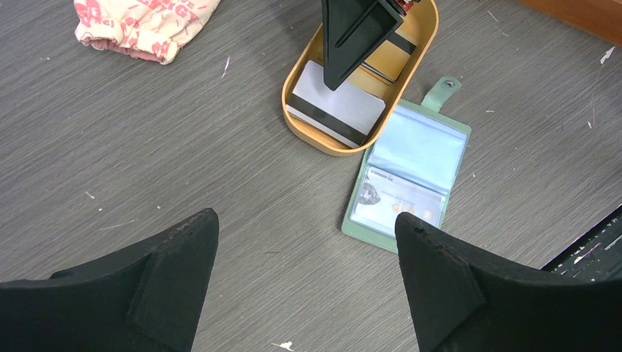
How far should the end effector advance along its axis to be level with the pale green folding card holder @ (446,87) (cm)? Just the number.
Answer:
19.6
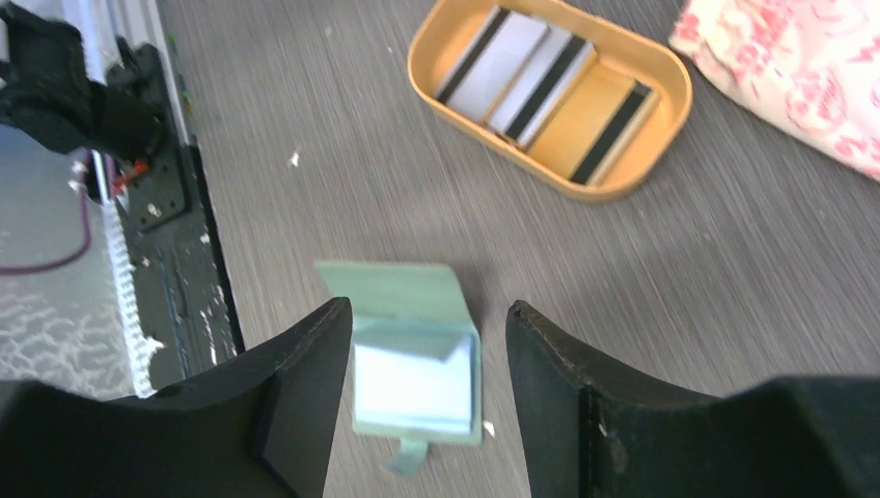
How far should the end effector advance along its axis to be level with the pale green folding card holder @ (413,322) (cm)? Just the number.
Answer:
9.4
